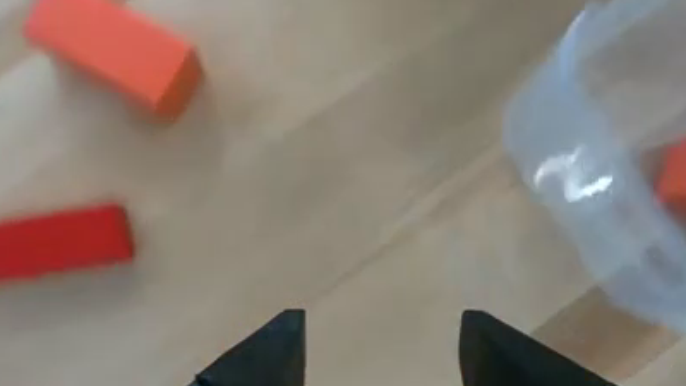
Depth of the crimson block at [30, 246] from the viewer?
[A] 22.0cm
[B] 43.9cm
A
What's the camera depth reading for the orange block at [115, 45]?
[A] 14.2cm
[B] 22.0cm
B
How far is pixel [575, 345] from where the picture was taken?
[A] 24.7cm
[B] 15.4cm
A
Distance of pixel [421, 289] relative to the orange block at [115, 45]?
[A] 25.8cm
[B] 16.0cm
B
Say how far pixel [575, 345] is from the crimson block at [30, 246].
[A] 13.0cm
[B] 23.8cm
B
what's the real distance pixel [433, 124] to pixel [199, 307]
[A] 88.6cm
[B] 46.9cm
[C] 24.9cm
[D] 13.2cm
D
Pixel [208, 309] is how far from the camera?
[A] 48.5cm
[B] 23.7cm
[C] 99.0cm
B
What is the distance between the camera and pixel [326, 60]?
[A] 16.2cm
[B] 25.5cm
B
